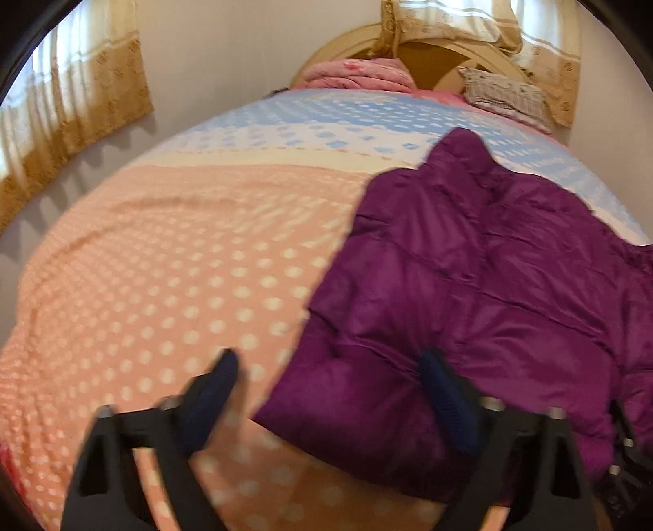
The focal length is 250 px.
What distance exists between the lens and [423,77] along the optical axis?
1032 mm

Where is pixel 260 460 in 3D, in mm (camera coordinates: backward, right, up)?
(-81, -27, -74)

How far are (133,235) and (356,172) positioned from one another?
25.4 cm

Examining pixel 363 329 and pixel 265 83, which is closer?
pixel 363 329

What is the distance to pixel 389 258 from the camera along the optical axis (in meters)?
0.113

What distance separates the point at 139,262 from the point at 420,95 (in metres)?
1.209

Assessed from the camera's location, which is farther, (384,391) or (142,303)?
(142,303)

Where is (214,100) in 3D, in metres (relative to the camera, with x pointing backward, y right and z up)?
(-1.261, -0.777, 1.233)

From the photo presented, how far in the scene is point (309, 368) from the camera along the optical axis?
0.090 m

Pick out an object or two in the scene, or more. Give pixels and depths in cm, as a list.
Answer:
- polka-dot bedspread [163, 286]: 15.4 cm

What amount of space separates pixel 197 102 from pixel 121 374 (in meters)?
1.743

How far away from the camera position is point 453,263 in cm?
11.7

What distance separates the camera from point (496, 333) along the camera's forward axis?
0.303 feet

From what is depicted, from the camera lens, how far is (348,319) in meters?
0.103

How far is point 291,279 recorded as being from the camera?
0.152 meters

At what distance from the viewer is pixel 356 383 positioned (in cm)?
8.1

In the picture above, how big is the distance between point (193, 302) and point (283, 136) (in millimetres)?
340
